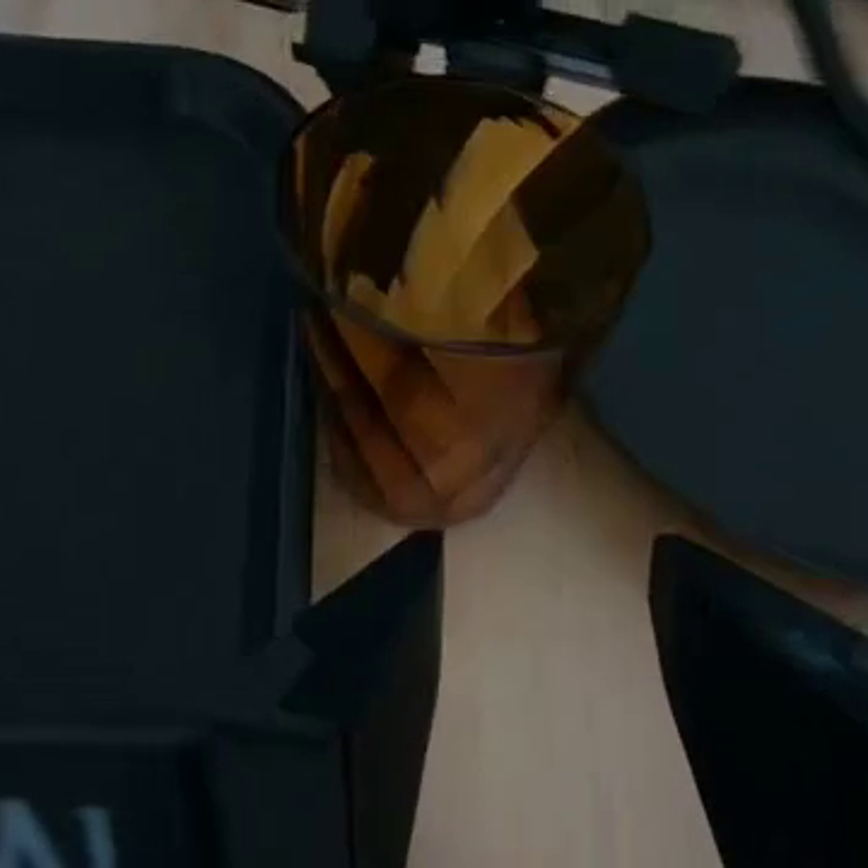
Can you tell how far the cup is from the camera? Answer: About 0.235 meters
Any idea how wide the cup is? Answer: About 0.089 meters
